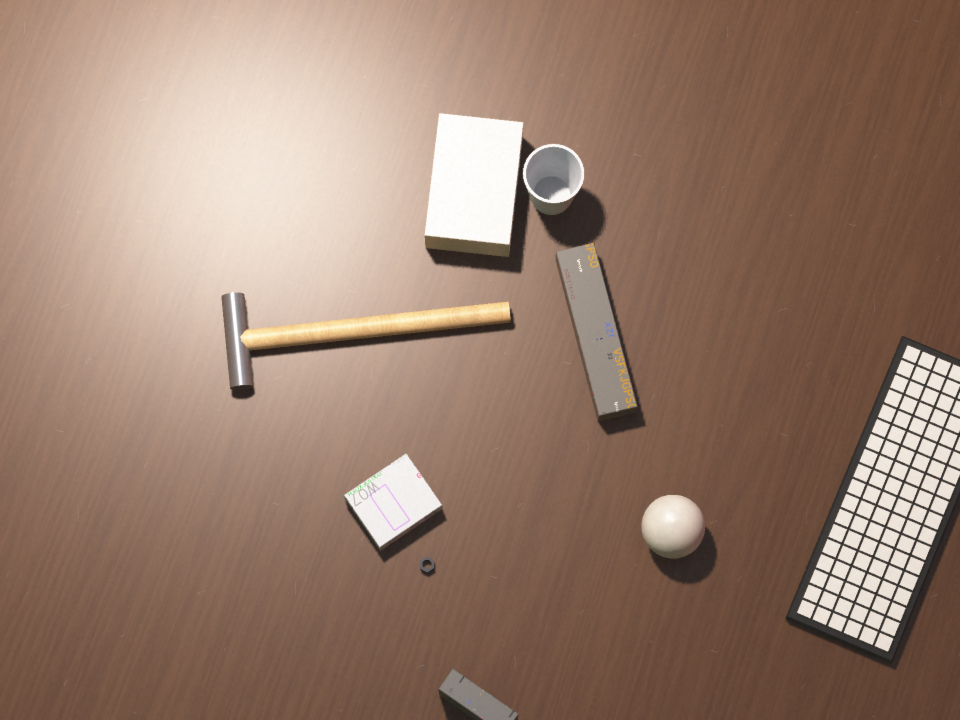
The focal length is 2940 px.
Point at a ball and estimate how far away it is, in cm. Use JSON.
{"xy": [673, 526], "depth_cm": 330.7}
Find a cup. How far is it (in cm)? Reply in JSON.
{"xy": [553, 178], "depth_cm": 346.2}
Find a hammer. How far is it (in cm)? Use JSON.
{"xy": [338, 330], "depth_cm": 340.2}
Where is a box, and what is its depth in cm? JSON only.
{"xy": [474, 699], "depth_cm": 327.0}
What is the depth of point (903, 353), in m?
3.409
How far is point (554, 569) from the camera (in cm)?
336.9
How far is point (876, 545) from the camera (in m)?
3.358
